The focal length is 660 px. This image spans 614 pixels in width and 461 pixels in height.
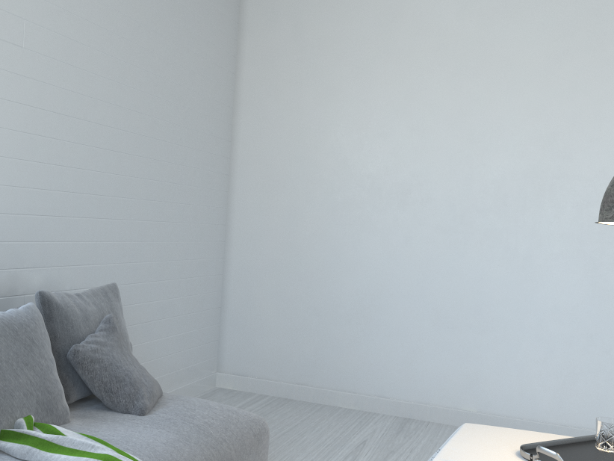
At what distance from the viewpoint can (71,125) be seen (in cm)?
398

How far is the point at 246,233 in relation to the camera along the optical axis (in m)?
5.86

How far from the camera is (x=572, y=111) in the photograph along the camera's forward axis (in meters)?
4.96

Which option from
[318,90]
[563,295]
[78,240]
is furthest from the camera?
[318,90]

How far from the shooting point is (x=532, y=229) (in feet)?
16.5

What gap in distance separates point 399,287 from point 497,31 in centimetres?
213

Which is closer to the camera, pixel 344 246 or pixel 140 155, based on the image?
pixel 140 155

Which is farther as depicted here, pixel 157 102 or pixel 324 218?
pixel 324 218

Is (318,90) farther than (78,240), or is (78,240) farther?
(318,90)

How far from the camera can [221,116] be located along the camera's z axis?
5.73 metres

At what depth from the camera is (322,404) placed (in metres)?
5.56

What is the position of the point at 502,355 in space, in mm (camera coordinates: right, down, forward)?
(1522, 971, 5100)

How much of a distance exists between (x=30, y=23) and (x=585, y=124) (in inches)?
150

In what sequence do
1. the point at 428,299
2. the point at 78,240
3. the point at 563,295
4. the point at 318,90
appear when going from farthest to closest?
the point at 318,90 > the point at 428,299 > the point at 563,295 > the point at 78,240

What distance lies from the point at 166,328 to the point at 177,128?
1.53 metres

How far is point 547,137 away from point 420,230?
1.20 m

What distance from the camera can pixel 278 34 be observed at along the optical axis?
578 centimetres

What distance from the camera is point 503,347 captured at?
5.10 meters

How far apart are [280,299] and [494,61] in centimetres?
261

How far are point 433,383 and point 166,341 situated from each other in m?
2.15

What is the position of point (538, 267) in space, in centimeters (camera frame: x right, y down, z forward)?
(177, 29, 502)

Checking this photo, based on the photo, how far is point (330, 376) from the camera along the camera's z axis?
5.58 metres

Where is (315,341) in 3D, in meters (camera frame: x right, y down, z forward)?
(0.07, 0.95, 5.63)
